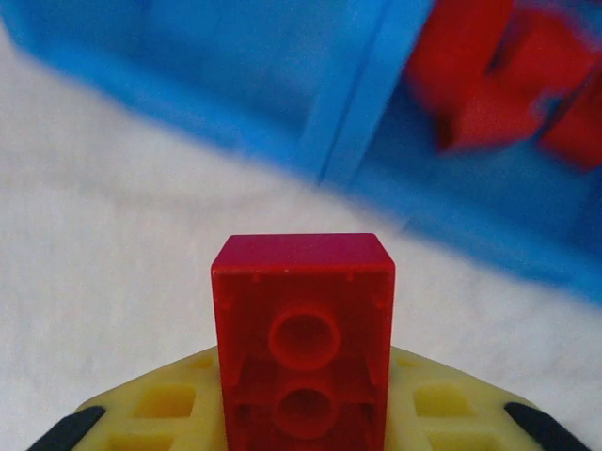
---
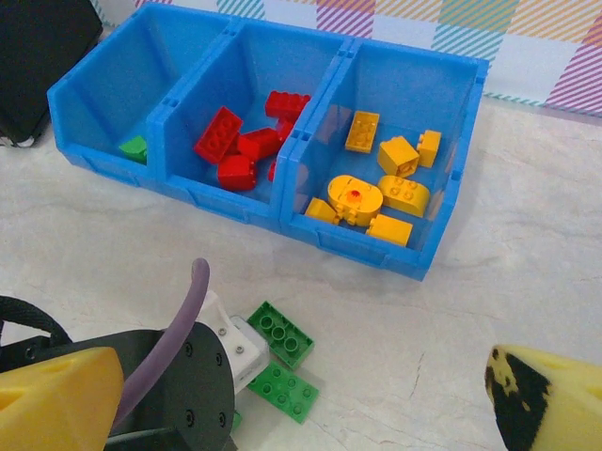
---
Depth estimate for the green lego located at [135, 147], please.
approximately 47 centimeters
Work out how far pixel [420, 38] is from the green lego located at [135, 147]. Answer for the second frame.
approximately 42 centimeters
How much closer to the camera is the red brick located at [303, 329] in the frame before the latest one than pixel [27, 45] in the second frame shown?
45 centimeters
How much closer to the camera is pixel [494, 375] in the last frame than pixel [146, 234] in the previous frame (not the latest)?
13 centimeters
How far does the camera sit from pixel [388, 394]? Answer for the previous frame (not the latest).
approximately 7 centimeters
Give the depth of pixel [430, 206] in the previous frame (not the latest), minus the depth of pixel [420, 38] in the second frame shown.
-37 centimeters
